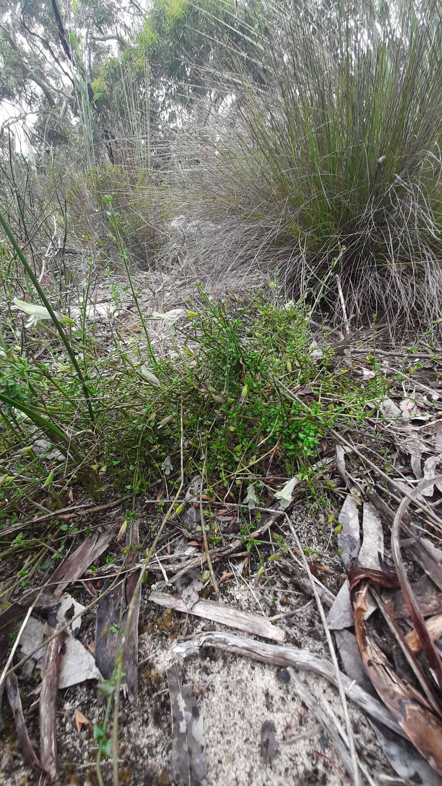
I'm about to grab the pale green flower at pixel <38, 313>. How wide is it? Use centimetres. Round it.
~2 cm.
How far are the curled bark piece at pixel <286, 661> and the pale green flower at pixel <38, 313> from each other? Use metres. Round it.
~0.37 m.
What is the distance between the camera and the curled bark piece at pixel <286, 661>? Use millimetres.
~323 mm.
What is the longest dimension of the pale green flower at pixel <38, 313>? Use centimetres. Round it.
~6 cm.
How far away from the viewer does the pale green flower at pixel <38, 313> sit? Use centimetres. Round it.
~38 cm.
